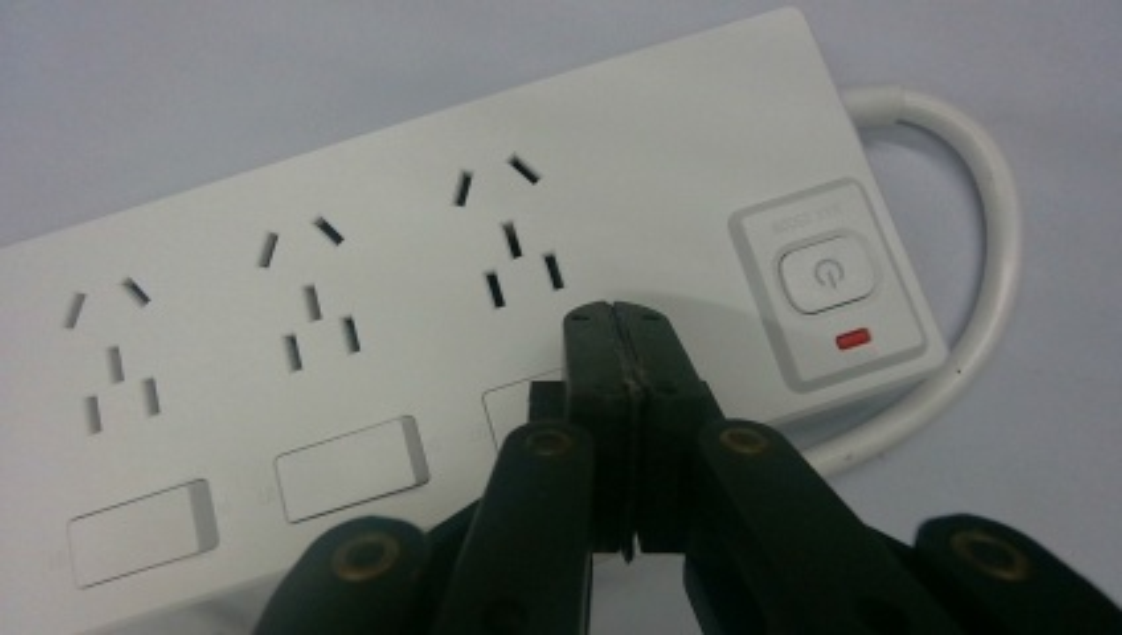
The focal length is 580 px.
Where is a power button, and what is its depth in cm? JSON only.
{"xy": [826, 273], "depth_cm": 11.3}
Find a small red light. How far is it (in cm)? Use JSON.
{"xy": [856, 337], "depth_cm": 11.1}
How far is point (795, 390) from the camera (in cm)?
11.2
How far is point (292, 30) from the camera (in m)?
0.160
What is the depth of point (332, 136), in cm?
15.4
